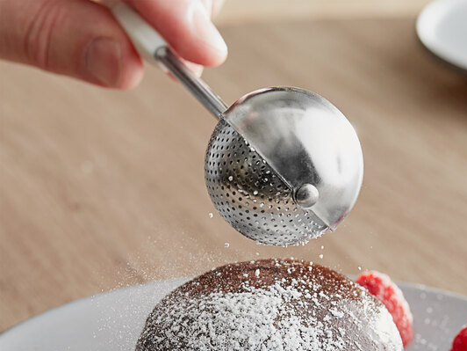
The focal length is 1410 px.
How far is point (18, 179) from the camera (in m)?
0.57
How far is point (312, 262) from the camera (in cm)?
40.4
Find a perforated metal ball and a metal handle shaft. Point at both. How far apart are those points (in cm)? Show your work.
Perforated metal ball: at (254, 193), depth ≈ 35.3 cm
Metal handle shaft: at (190, 80), depth ≈ 37.7 cm
Difference in the image plane ≈ 3.6 cm
Depth difference = 37.7 − 35.3 = 2.4 cm
Total distance = √(difference in the image plane² + depth difference²) = √(3.6² + 2.4²) = 4.3 cm
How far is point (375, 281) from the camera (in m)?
0.43
